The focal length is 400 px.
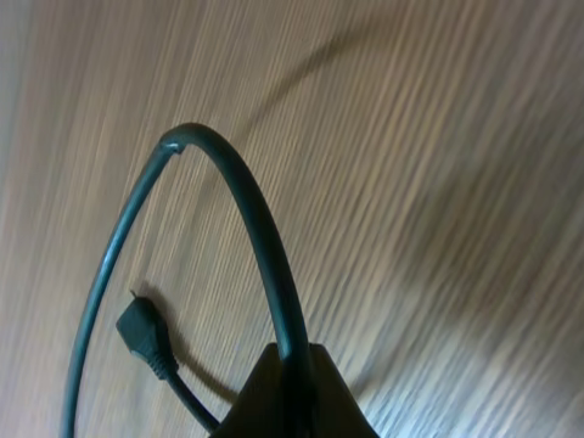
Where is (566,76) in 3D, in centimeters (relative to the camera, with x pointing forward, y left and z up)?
(9.6, -6.9, 3.6)

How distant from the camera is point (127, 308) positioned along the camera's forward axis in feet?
0.699

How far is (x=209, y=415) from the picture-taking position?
0.173 meters

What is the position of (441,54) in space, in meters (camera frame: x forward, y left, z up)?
(0.117, -0.045, 0.049)

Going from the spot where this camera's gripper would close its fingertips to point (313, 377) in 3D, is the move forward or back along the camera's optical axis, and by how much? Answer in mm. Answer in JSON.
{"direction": "back", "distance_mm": 22}

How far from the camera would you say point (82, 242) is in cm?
26.0

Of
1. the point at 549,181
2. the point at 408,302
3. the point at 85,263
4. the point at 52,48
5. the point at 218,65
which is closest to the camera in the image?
the point at 549,181

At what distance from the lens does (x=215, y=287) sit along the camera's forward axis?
17.5 cm

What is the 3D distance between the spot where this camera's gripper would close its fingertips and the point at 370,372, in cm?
4.2

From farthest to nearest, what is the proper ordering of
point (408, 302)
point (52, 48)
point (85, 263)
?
point (52, 48) → point (85, 263) → point (408, 302)

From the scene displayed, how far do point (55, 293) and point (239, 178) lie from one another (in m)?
0.251

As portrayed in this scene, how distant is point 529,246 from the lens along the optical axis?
100mm

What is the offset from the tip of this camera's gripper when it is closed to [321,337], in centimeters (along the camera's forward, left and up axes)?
(4.3, -0.9, -0.7)

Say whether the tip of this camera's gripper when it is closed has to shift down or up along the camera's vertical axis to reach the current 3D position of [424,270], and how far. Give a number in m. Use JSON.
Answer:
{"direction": "up", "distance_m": 0.019}

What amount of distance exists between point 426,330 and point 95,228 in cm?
21.2

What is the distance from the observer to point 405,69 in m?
0.124

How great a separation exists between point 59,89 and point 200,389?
0.823 ft

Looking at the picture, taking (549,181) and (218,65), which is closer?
(549,181)

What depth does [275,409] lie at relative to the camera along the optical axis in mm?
63

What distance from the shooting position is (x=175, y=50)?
0.204 meters

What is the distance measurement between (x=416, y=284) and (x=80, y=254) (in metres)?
0.227

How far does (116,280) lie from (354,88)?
0.176m

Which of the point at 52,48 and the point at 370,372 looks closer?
the point at 370,372

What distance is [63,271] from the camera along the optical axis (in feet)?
0.903

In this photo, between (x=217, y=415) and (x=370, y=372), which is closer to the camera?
(x=370, y=372)

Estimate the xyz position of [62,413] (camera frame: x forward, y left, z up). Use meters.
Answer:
(0.265, 0.154, -0.131)

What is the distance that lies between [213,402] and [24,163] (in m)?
0.281
